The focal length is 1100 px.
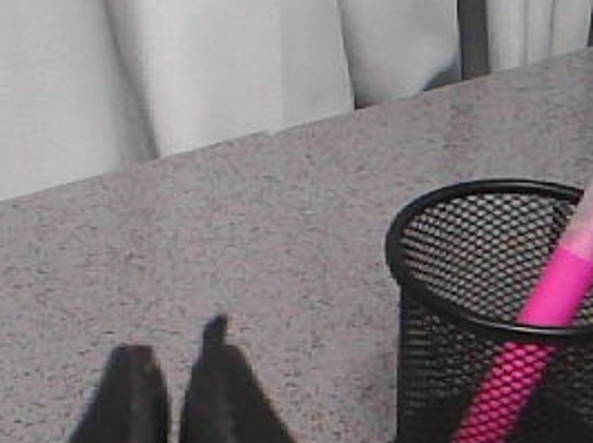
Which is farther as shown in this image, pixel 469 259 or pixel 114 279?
pixel 114 279

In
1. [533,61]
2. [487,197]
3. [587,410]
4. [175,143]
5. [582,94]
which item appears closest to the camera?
[587,410]

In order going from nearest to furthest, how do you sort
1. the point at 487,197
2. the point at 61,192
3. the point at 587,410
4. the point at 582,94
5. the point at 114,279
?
the point at 587,410 → the point at 487,197 → the point at 114,279 → the point at 61,192 → the point at 582,94

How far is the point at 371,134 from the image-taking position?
64.7 centimetres

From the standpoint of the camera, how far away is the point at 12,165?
0.579 meters

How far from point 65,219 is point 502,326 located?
0.298m

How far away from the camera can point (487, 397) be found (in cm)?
35.3

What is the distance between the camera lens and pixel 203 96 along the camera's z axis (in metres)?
0.624

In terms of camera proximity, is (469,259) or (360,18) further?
(360,18)

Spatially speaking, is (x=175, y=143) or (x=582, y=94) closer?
(x=175, y=143)

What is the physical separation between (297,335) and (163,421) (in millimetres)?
394

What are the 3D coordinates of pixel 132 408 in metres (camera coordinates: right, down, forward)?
(-0.014, 0.016, 0.096)

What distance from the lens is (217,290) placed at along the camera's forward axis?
0.517m

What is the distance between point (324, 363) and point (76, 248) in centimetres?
14.8

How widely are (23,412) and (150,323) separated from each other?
74mm

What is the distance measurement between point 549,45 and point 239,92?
24.3cm

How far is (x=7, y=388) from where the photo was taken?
455 millimetres

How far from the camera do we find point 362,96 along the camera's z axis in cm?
72.1

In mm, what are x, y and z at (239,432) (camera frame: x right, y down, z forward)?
(-5, 17, 93)

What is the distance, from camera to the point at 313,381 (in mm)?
462

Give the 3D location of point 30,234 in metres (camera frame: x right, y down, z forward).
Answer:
(-0.136, 0.007, 0.556)

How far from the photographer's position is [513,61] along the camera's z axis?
2.432ft

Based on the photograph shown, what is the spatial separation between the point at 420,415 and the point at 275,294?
142 millimetres
